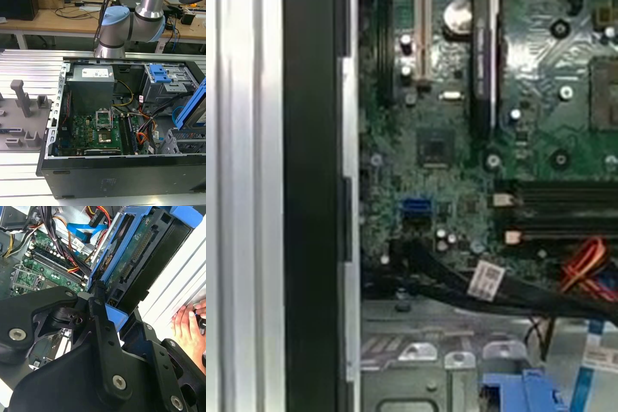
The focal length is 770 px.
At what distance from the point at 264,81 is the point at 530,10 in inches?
6.29

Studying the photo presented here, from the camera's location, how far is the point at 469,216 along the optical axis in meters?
0.438

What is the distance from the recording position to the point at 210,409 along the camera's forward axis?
1.492 feet

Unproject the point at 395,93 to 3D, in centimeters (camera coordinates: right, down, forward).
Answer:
(-0.8, -6.3, 44.3)

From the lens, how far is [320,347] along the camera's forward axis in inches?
11.04

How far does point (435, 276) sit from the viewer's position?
1.247ft

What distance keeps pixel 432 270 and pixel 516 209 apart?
0.243ft

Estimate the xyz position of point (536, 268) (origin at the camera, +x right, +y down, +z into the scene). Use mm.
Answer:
(71, 36, 428)

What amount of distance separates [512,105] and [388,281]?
0.124 metres

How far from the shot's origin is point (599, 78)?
44.0 cm

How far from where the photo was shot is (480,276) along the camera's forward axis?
362 millimetres

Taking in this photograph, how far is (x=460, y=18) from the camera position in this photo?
1.446ft

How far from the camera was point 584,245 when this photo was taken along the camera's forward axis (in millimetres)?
386

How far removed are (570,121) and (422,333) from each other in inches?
5.87

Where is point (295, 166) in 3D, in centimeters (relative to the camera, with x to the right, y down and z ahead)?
(-4.1, -1.4, 28.5)

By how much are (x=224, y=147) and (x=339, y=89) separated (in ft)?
0.635

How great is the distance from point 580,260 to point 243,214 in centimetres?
20.2

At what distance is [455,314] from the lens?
439mm
